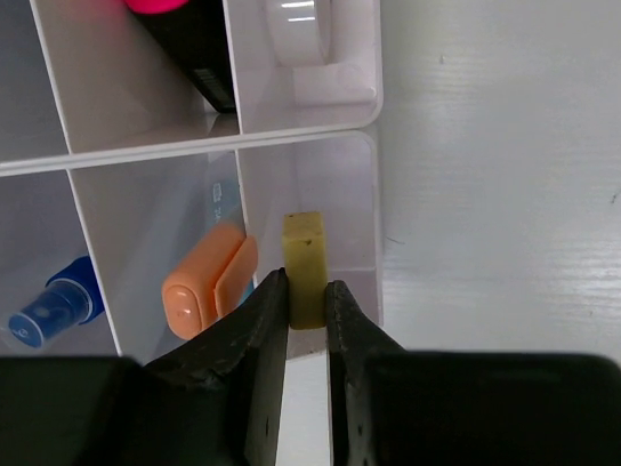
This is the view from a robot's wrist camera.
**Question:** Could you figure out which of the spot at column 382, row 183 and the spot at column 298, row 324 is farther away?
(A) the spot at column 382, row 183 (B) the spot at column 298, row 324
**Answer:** (A) the spot at column 382, row 183

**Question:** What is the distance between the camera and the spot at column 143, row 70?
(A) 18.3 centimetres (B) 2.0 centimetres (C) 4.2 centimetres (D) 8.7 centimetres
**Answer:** (A) 18.3 centimetres

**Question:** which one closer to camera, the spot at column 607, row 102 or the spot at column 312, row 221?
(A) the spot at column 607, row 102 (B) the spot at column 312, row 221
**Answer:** (B) the spot at column 312, row 221

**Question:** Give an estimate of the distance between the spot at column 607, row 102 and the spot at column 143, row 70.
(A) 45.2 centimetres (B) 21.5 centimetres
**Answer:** (B) 21.5 centimetres

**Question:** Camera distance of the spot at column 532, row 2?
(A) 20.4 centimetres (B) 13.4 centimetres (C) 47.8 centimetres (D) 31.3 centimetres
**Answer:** (A) 20.4 centimetres

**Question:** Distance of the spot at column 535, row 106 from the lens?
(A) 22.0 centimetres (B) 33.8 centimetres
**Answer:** (A) 22.0 centimetres

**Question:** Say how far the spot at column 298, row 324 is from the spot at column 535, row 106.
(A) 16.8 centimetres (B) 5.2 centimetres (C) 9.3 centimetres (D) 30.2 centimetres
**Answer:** (A) 16.8 centimetres

